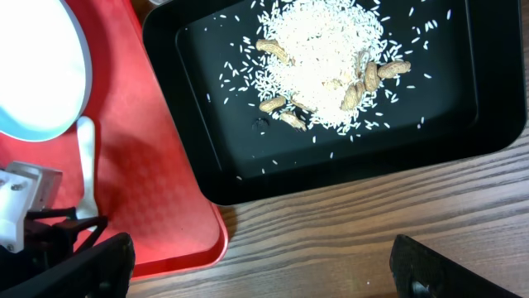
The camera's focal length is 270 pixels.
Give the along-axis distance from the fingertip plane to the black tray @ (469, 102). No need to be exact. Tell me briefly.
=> 0.15m.
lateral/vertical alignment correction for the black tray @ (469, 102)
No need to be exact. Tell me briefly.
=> Move 0.18m to the right and 0.01m up.
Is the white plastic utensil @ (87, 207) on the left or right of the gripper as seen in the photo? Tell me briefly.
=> Left!
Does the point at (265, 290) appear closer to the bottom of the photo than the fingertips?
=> Yes.
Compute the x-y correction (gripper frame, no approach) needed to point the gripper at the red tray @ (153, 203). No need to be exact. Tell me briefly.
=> Move 0.13m to the left and 0.12m down.
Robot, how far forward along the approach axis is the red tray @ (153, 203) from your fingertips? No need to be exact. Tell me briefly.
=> I'd say 0.19m.
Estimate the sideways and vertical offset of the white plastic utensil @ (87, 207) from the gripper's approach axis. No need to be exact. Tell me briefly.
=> The gripper should go 0.22m to the left and 0.14m down.
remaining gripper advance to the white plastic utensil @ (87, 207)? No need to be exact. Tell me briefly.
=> Approximately 0.20m.
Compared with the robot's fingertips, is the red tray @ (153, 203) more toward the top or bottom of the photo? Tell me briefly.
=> The red tray @ (153, 203) is nearer the top of the photo than the robot's fingertips.
